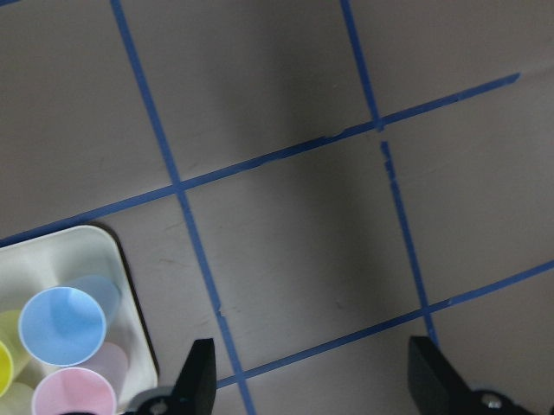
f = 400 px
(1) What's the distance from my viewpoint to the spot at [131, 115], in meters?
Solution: 0.443
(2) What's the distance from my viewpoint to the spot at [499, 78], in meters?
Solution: 0.481
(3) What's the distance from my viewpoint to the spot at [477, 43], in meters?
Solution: 0.474
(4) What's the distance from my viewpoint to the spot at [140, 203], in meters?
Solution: 0.454
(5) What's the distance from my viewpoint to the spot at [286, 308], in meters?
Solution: 0.484
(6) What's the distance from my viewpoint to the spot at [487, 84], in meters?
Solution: 0.480
